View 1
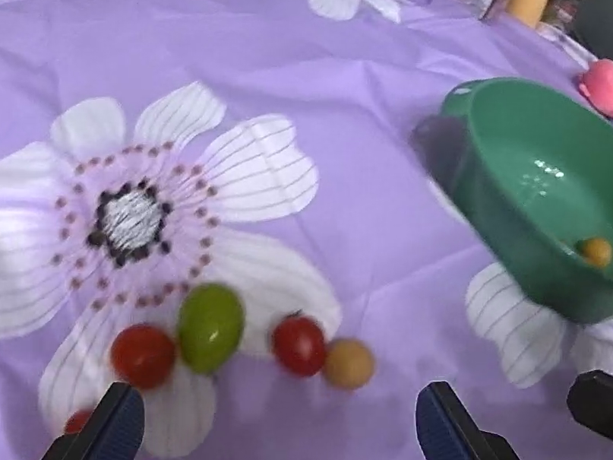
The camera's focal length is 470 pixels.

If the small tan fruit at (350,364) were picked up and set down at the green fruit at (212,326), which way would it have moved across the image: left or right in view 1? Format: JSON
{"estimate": "left"}

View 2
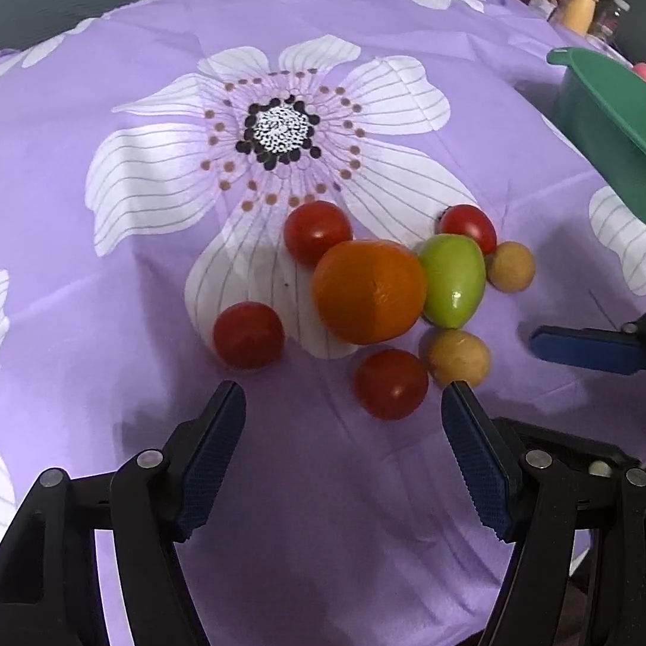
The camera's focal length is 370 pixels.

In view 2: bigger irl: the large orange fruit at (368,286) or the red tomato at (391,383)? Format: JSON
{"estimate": "large orange fruit"}

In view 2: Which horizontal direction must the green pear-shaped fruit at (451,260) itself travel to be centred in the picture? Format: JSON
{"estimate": "left"}

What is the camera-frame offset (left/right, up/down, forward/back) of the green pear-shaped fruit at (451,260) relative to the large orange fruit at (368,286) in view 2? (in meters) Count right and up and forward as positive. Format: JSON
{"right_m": 0.036, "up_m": 0.012, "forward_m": 0.019}

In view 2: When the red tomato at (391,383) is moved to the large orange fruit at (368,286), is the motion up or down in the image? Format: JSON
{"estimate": "up"}

